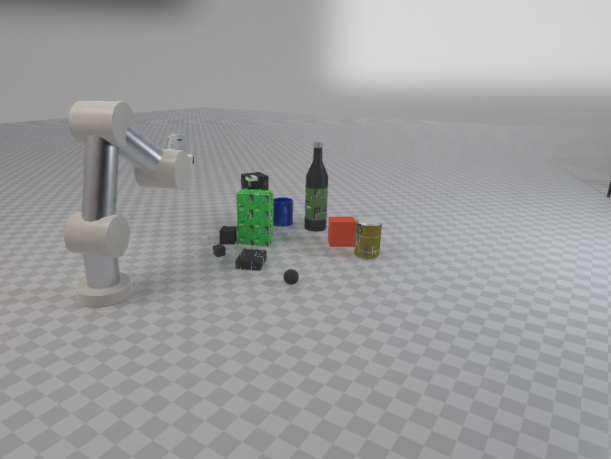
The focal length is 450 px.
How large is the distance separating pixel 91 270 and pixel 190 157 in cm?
42.3

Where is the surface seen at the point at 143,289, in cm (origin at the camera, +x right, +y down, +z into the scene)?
(-40.9, 15.0, 111.2)

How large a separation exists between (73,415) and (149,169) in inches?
22.96

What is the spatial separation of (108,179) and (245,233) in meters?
0.51

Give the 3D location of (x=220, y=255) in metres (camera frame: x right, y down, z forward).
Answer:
(-0.254, 0.077, 1.327)

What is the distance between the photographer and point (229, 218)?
1687 mm

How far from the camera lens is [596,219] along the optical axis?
5.864ft

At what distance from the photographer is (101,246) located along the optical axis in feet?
3.20

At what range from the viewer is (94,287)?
1026mm

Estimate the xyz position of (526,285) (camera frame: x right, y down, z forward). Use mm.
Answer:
(568, 144, 1214)

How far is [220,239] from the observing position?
1.42m

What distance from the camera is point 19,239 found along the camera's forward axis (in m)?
1.41

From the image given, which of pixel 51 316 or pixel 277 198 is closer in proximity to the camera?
pixel 51 316

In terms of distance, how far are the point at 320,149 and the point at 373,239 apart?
37.4cm

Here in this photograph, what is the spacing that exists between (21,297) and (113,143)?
0.44m

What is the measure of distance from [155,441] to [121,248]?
509 millimetres

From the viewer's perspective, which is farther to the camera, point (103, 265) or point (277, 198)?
point (277, 198)

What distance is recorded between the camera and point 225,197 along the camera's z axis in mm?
1972

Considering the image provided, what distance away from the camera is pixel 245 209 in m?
1.39

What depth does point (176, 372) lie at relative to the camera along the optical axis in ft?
2.64
